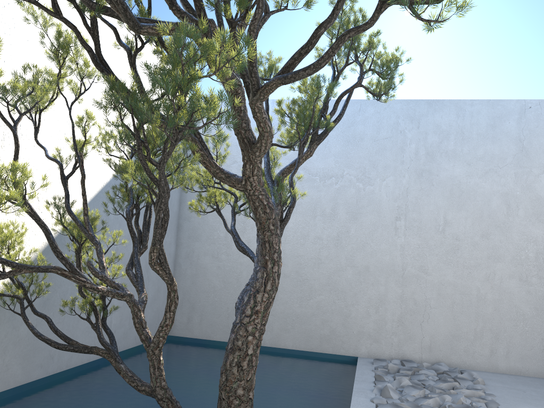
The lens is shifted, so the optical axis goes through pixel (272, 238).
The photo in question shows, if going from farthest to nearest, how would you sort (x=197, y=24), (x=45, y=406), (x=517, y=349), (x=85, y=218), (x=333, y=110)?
(x=517, y=349)
(x=45, y=406)
(x=333, y=110)
(x=85, y=218)
(x=197, y=24)

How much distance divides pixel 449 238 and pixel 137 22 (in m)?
3.99

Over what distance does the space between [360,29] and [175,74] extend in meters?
0.59

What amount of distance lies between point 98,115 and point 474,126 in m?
3.64

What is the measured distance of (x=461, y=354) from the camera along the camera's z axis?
4731 mm

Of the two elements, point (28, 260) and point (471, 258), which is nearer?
point (28, 260)

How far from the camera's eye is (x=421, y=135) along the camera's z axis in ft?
16.2

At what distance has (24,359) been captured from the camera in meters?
3.14

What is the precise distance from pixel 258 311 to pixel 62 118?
2.23 meters

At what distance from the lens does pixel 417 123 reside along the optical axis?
495 centimetres

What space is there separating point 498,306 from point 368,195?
5.58ft

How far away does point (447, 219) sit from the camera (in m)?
4.84

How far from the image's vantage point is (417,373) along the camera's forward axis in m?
4.30

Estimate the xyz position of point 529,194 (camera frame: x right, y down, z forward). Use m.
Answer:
(2.57, -0.44, 4.68)

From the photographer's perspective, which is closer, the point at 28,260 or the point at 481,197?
the point at 28,260

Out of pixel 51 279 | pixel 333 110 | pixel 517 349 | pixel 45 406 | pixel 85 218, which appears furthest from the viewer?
pixel 517 349

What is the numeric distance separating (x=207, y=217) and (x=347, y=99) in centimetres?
297

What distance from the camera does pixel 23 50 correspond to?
9.72 ft

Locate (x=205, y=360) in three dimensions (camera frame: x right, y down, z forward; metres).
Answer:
(-0.63, 1.16, 4.44)

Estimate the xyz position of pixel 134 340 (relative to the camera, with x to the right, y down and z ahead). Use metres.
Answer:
(-1.35, 1.00, 4.61)

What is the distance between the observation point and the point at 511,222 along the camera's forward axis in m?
4.71

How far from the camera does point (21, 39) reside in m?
2.94

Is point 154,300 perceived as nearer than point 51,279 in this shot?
No
